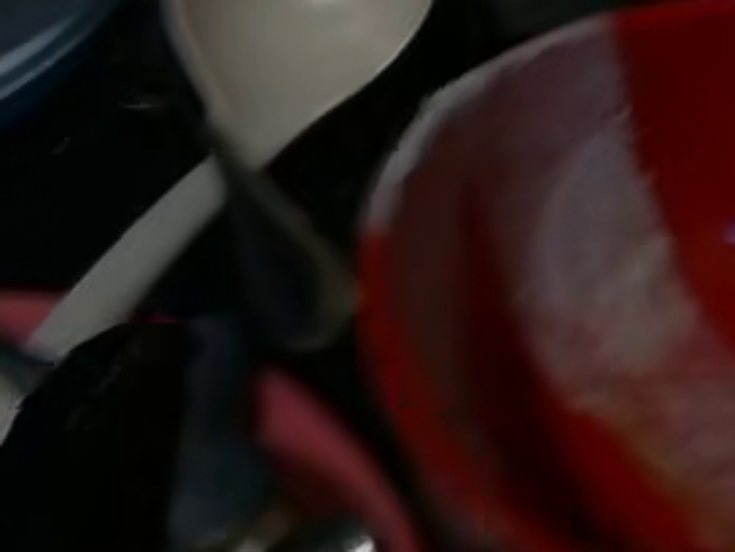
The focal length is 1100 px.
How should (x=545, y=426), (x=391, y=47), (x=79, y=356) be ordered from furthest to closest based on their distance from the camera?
(x=391, y=47), (x=545, y=426), (x=79, y=356)

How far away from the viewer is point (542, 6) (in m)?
0.30

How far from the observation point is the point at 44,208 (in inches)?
11.41

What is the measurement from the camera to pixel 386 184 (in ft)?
0.58

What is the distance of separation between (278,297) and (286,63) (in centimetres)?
7.8

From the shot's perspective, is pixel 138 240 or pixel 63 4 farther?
pixel 63 4

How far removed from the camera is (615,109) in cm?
20.7

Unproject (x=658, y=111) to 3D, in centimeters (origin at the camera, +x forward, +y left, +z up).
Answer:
(20.8, -5.6, 3.2)

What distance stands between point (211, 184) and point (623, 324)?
0.327ft

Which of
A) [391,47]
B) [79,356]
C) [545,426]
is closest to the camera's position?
[79,356]

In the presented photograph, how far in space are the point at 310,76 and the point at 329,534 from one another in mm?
133

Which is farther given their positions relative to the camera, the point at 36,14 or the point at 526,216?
the point at 36,14

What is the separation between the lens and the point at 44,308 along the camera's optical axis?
0.767ft

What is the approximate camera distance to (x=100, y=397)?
0.09 meters

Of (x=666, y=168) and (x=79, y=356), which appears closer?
(x=79, y=356)

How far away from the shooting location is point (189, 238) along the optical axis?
0.25 metres

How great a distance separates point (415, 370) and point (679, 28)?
8.8cm

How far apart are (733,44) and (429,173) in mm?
64

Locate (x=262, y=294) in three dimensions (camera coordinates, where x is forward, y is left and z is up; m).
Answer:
(0.232, 0.022, -0.003)

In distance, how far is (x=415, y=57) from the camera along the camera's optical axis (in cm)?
30.0

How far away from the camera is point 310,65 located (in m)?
0.28

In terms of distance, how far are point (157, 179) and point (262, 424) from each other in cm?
10.2

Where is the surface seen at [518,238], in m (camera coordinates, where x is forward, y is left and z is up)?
(0.208, -0.029, 0.008)
